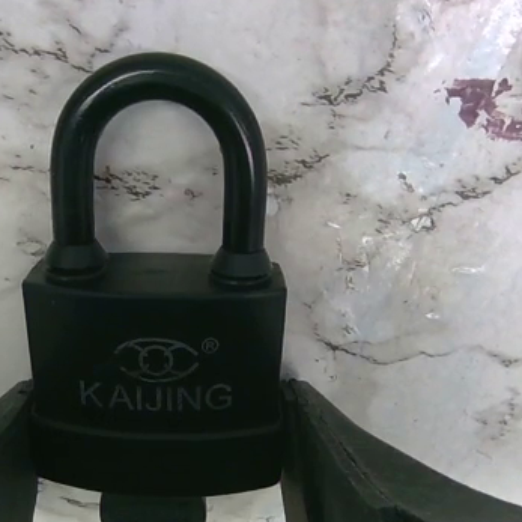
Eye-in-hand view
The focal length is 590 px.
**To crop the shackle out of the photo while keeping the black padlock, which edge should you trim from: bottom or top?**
top

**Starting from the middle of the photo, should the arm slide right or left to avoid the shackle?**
right

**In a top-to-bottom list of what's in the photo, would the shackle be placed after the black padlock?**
no

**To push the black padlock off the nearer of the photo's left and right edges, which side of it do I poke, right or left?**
right

